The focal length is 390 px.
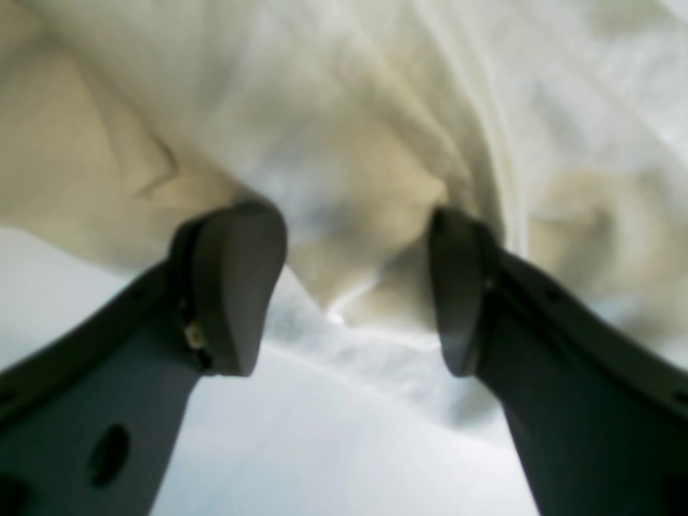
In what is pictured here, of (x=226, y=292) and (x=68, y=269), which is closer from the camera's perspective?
(x=226, y=292)

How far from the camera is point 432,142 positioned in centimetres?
10.0

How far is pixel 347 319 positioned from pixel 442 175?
4.8cm

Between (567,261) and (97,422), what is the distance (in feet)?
0.379

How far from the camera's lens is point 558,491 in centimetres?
7.0

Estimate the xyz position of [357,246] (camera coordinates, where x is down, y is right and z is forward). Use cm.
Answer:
(-0.3, 0.4, 10.7)

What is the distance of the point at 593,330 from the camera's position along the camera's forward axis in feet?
0.217

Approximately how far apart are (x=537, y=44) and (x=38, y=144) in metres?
0.128

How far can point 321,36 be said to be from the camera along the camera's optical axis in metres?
0.092

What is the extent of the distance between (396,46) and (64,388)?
0.094 meters

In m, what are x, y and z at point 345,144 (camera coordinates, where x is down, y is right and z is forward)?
(-0.029, 0.000, 0.100)

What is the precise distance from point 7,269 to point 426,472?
15.7 cm

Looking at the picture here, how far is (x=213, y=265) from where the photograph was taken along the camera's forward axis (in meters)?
0.077

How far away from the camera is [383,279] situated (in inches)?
4.32

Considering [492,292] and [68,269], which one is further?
[68,269]

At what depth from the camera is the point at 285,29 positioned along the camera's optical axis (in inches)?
3.59

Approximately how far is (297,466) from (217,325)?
0.088m

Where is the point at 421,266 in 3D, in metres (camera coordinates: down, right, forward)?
(0.002, 0.021, 0.108)

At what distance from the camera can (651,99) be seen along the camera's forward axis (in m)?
0.101

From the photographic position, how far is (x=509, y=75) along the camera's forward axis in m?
0.096
